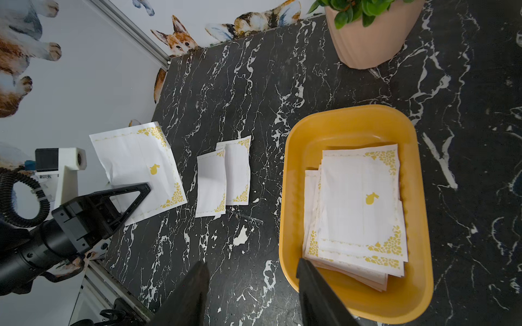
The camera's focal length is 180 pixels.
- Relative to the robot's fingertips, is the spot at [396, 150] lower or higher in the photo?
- The spot at [396, 150] is higher in the photo.
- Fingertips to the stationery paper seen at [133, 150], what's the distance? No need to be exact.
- About 0.29 m from the stationery paper seen at [133, 150].
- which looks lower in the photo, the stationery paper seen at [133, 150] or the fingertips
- In the photo, the fingertips appear lower than the stationery paper seen at [133, 150].
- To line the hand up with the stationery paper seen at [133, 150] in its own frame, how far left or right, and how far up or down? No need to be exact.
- Aligning the claw with the stationery paper seen at [133, 150] in the gripper's own frame takes 0.19 m left and 0.02 m down.
